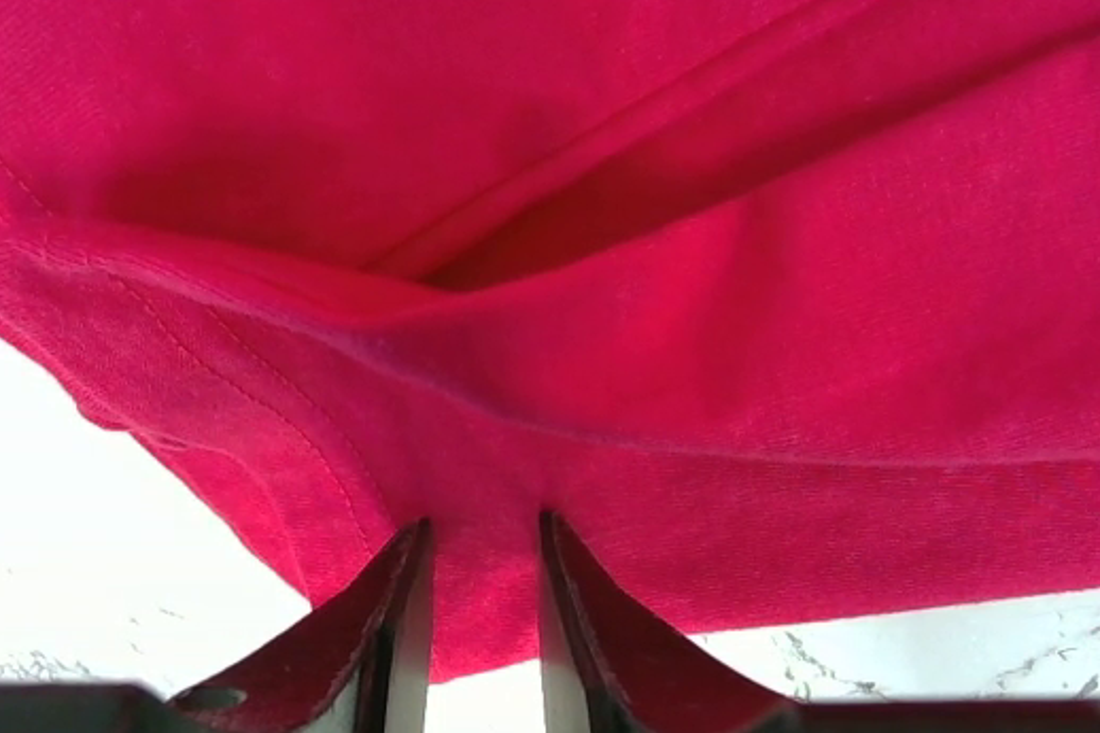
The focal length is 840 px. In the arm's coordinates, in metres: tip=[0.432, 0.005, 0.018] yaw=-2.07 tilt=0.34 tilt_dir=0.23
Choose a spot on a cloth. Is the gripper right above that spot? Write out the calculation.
Cloth: at (727, 241)
Going straight down, the gripper lands at: (486, 521)
Offset right in the picture ≈ 0.034 m
Offset up in the picture ≈ 0.059 m
Picture right, in the arm's axes = (cos(yaw), sin(yaw)) = (cos(-2.07), sin(-2.07)) = (-0.479, -0.878)
Picture up, in the arm's axes = (-sin(yaw), cos(yaw)) = (0.878, -0.479)
Move = offset right * picture right + offset up * picture up = 0.034 * (-0.479, -0.878) + 0.059 * (0.878, -0.479) = (0.036, -0.058) m
New position = tip + move = (0.432, 0.005) + (0.036, -0.058) = (0.468, -0.053) m
Length of the move = sqrt(0.036^2 + (-0.058)^2) = 0.068 m
Lined up (within 0.02 m)? 0.068 >= 0.02, so no
